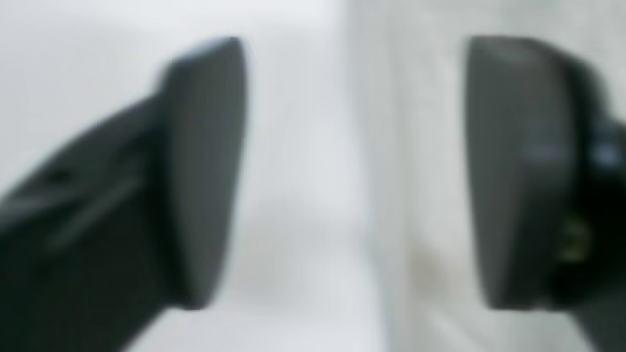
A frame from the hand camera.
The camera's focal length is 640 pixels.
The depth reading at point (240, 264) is 19.2 cm.
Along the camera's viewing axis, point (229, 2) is 17.6 cm out.
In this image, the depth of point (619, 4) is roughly 14.8 cm.
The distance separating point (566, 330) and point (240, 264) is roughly 9.3 cm.
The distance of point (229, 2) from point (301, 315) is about 9.2 cm.
